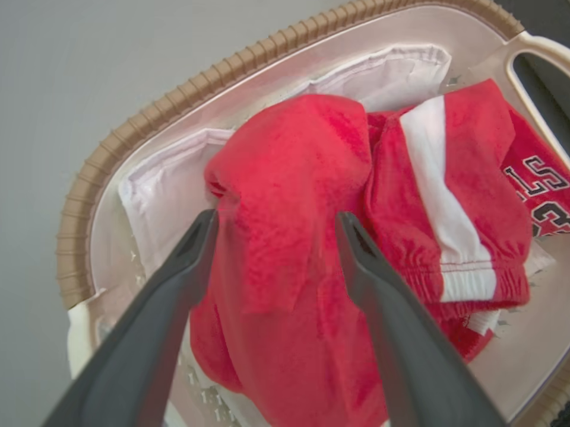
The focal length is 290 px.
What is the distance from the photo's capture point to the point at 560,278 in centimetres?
20.5

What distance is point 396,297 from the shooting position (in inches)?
2.89

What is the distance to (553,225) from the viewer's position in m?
0.189

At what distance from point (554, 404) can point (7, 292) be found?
1.260ft

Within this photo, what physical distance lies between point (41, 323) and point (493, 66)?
1.327 ft

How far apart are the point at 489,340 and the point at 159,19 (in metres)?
0.397

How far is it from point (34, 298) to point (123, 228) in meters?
0.186

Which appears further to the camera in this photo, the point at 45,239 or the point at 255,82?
the point at 45,239

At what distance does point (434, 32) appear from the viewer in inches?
7.72

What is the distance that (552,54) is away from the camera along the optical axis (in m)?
0.174

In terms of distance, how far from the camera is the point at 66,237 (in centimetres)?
10.8

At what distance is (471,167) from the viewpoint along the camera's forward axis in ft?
0.543

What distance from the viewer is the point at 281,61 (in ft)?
0.502

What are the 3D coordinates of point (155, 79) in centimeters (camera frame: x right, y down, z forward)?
(-12.5, -13.1, 26.8)

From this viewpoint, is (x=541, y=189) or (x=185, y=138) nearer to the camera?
(x=185, y=138)

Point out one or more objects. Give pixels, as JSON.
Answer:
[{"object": "basket", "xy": [82, 177]}, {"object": "clothing", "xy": [292, 154]}]

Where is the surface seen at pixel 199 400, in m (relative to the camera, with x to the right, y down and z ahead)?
(-0.041, 0.091, 0.139)

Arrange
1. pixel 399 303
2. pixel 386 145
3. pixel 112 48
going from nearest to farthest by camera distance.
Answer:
pixel 399 303 → pixel 386 145 → pixel 112 48
